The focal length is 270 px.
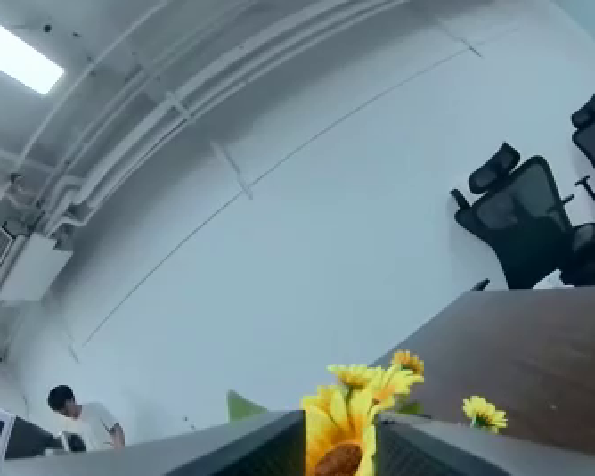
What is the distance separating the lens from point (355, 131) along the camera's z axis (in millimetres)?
1965

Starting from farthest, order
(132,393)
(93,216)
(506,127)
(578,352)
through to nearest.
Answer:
1. (93,216)
2. (132,393)
3. (506,127)
4. (578,352)

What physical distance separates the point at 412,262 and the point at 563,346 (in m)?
1.554

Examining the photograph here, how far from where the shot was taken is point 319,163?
1980 millimetres

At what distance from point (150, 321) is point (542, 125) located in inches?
141.79

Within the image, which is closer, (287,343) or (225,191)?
(287,343)

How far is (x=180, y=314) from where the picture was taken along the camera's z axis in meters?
2.029

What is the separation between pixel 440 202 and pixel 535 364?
1.698 m

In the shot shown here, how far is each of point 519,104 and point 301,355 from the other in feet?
8.652

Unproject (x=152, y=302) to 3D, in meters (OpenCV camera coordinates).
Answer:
(-1.222, 0.498, 2.111)

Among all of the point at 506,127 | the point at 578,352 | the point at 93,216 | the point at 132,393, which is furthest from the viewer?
the point at 93,216

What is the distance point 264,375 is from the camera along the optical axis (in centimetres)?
179.6

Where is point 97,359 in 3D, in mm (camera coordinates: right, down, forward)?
(-1977, 1075, 2178)

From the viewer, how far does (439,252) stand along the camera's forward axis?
5.456 feet

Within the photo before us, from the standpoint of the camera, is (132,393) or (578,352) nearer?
(578,352)

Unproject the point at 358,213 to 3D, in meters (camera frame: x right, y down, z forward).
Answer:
(0.423, -0.180, 1.844)

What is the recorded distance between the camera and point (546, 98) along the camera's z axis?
5.298 ft

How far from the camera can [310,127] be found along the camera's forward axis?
2055mm

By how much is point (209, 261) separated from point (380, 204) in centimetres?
133.3

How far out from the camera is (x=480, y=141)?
171.8 cm

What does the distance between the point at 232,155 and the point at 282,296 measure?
1.184 meters

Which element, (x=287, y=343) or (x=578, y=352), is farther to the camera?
(x=287, y=343)

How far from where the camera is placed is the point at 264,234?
197.8 centimetres
